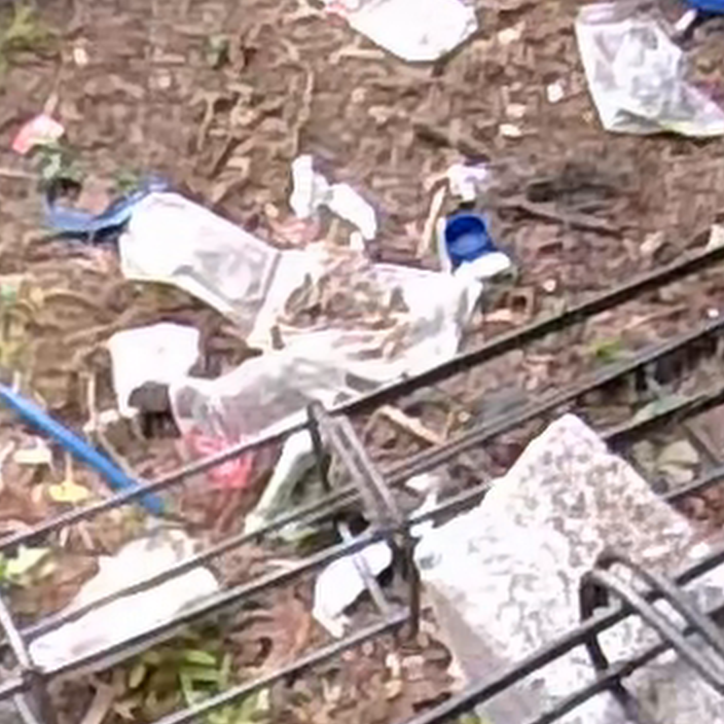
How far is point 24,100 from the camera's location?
3.521ft

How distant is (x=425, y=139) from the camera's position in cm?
104.1

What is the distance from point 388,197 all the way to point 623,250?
165 millimetres

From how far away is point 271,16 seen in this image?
111.6 centimetres

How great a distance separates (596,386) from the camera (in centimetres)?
90.5

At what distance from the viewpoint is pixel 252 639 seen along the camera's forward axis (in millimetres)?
822

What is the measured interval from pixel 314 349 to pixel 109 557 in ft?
0.60

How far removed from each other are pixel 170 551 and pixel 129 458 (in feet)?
0.26

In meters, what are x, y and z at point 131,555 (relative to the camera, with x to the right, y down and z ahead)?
(-0.131, 0.111, 0.845)

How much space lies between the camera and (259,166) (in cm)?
104.3

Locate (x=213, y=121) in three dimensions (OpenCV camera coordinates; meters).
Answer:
(-0.105, -0.169, 1.065)

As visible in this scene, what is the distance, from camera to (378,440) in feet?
2.94

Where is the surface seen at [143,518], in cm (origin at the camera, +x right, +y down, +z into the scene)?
(-12.7, 9.1, 86.3)

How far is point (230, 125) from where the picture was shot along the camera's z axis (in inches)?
41.78

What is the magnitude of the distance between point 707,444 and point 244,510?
28.0cm

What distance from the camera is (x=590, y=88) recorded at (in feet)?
3.43

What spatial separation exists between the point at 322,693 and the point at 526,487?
8.60 inches

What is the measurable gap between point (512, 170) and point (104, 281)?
0.28 metres
